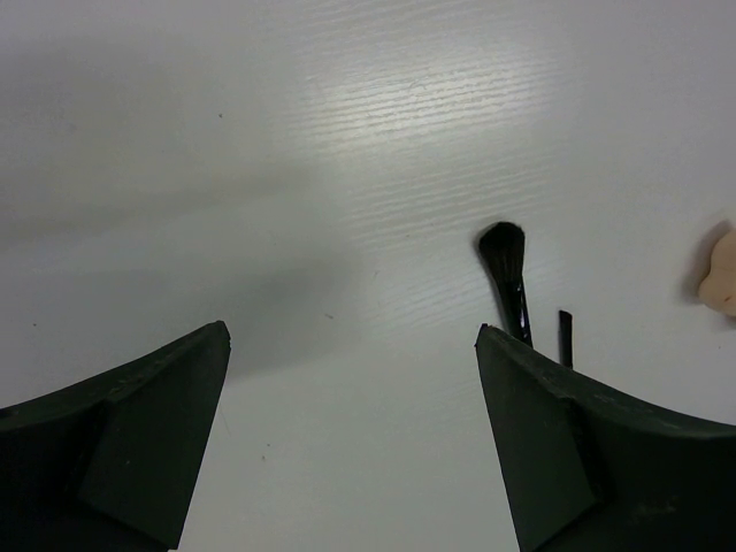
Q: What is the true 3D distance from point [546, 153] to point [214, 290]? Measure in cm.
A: 18.4 centimetres
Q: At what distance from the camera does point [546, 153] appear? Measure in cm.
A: 23.7 centimetres
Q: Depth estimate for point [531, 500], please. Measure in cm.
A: 10.1 centimetres
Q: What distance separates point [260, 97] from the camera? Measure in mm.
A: 194 millimetres
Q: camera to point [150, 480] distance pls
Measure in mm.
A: 97 millimetres
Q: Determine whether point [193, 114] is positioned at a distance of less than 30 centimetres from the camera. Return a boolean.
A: True
